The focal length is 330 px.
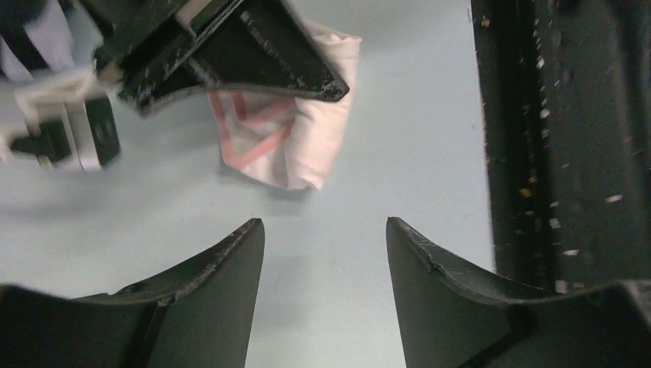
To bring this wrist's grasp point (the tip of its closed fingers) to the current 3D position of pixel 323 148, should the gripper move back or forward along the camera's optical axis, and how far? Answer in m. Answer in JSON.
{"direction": "forward", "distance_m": 0.062}

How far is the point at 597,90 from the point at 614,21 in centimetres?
4.4

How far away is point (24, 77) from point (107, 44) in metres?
0.230

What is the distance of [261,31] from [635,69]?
0.216 m

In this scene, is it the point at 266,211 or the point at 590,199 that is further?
the point at 266,211

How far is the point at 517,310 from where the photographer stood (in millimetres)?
47

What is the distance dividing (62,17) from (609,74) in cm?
42.3

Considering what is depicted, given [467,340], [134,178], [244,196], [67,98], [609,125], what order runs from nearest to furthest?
[467,340] → [67,98] → [609,125] → [244,196] → [134,178]

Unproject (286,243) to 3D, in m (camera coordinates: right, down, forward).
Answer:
(-0.029, 0.042, 0.235)

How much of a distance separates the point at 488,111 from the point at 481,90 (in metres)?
0.015

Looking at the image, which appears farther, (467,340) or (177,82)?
(177,82)

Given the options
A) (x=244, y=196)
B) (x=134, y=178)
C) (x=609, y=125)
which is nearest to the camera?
(x=609, y=125)

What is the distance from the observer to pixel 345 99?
217 mm

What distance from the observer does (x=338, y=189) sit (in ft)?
0.755

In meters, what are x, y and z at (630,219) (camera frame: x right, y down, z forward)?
(0.170, 0.020, 0.183)

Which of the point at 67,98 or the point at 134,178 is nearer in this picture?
the point at 67,98

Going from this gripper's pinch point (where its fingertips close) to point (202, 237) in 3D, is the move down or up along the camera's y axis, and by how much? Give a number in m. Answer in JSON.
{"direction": "down", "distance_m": 0.021}

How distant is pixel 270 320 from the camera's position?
231 millimetres

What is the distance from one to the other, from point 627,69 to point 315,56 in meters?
0.183

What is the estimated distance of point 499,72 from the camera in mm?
217

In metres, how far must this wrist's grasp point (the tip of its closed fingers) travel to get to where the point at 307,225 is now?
0.085

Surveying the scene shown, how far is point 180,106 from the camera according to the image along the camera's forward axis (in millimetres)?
272

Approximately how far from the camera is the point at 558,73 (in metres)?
0.202

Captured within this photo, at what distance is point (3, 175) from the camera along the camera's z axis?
1.023 feet

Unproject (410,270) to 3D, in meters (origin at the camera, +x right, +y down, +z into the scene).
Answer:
(0.027, 0.028, 0.106)

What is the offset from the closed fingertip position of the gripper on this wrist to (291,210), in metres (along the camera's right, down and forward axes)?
(-0.025, 0.000, 0.088)

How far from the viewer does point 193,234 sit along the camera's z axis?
0.834 feet
